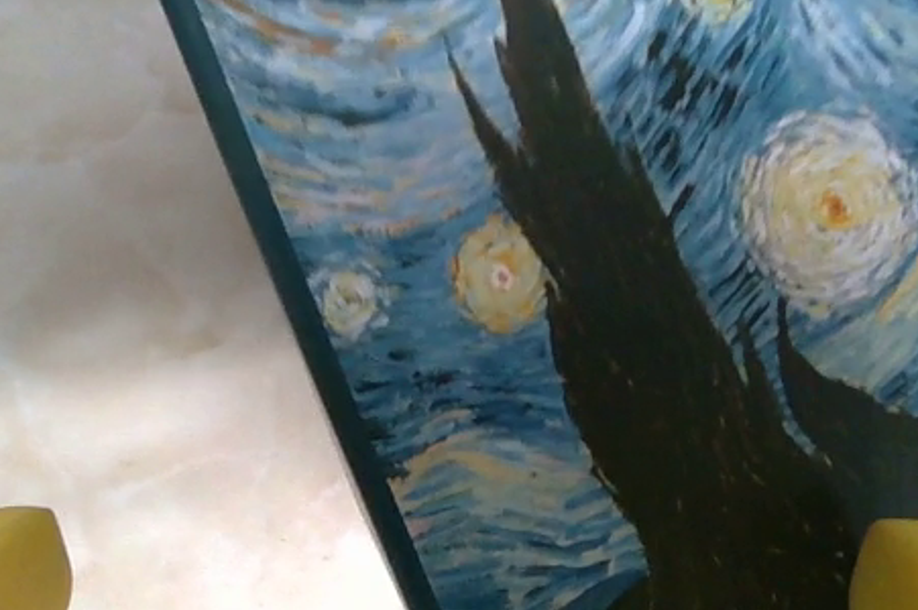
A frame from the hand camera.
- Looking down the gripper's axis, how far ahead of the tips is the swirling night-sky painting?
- 26 millimetres
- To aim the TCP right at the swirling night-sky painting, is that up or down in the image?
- Up
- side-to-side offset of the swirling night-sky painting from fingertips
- Right 36 millimetres
